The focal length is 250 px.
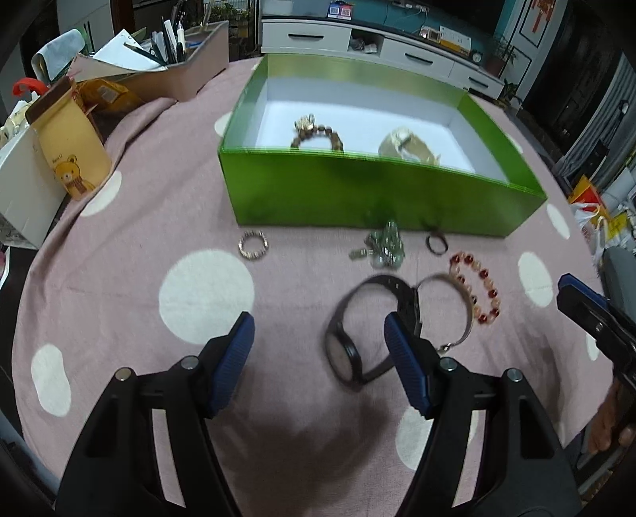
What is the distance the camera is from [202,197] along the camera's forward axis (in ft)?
0.63

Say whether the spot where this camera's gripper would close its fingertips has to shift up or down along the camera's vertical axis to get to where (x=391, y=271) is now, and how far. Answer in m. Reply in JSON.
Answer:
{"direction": "up", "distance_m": 0.020}

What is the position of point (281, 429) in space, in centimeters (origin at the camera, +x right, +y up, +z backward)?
(-2.2, -10.7, -11.8)

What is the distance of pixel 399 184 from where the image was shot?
0.479 ft

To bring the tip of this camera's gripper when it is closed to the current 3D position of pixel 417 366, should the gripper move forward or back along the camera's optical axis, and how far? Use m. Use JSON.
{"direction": "back", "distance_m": 0.055}

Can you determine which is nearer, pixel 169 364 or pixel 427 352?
pixel 427 352

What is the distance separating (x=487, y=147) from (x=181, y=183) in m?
0.34

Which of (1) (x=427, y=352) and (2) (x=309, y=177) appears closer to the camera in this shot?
(1) (x=427, y=352)

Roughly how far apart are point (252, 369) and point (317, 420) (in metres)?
0.05

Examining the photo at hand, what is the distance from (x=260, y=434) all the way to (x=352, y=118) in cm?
32.8

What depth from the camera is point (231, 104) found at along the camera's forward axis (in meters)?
0.27

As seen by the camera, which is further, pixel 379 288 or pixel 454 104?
pixel 454 104

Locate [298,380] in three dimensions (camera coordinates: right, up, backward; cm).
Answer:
(-1.2, -7.9, -13.5)

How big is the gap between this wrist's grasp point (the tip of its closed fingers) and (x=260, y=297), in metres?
0.05

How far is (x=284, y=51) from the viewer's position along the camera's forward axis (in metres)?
1.27

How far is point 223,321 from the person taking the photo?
0.482 feet

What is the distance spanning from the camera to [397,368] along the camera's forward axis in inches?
3.65

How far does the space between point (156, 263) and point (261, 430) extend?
5.55 inches

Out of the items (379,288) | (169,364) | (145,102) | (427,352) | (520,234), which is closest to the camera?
(427,352)

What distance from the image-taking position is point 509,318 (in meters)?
0.17

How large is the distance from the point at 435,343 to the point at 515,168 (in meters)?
0.20

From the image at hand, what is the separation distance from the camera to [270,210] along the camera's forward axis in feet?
0.55

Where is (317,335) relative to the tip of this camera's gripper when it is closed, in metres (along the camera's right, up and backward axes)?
(-0.001, -0.019, -0.020)

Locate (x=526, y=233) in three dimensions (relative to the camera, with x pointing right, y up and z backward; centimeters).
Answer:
(26.2, 2.4, -22.4)

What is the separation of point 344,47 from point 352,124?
161.1 cm

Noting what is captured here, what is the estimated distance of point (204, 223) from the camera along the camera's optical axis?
0.18m

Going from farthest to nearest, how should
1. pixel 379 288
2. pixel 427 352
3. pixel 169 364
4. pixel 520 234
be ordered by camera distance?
pixel 520 234
pixel 379 288
pixel 169 364
pixel 427 352
